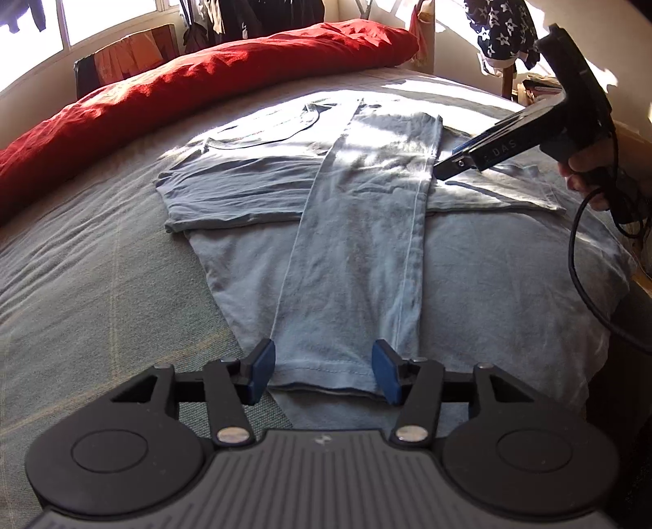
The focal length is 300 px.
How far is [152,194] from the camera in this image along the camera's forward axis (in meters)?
0.347

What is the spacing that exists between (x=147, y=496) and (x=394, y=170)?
0.316m

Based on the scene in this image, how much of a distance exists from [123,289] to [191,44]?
2000 millimetres

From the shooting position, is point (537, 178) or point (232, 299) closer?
point (232, 299)

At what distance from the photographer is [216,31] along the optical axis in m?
1.200

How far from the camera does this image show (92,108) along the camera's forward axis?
0.490 m

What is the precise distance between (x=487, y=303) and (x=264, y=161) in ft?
0.883

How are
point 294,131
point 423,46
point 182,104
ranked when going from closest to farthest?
point 294,131 < point 182,104 < point 423,46

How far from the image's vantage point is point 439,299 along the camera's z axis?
18.8 cm

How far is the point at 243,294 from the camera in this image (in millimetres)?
203

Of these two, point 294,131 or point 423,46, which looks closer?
point 294,131

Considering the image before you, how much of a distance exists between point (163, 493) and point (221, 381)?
0.044m

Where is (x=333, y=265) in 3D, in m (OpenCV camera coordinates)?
(0.008, -0.006, 0.212)

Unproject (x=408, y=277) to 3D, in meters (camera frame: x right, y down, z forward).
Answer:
(0.057, 0.002, 0.197)

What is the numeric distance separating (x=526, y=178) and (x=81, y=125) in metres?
0.826

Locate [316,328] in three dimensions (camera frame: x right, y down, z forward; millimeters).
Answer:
(-4, 32, 178)

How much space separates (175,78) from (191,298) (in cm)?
63.7

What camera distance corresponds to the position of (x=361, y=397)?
5.80 inches

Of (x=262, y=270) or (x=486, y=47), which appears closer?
(x=262, y=270)

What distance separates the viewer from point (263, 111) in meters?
0.520

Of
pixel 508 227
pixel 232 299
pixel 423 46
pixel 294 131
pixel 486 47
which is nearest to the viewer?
pixel 232 299

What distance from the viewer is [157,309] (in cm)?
20.4

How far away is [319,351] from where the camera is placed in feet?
0.548
